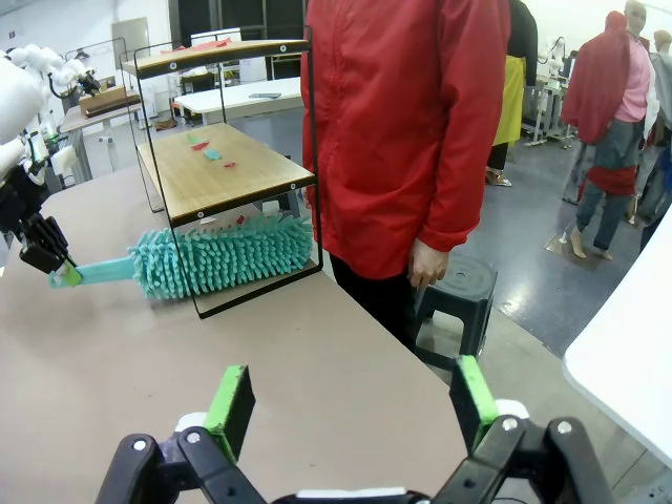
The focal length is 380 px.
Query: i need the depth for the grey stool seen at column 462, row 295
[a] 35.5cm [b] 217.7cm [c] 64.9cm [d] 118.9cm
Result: d
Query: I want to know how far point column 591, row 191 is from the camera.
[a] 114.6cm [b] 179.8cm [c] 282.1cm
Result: b
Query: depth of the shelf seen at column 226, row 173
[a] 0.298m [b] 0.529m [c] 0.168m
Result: b
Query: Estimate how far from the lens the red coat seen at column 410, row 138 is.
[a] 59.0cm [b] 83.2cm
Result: a
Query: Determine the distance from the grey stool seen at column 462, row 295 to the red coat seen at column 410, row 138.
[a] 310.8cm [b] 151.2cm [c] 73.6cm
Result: c
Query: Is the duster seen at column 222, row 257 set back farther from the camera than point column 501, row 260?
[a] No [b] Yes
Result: a
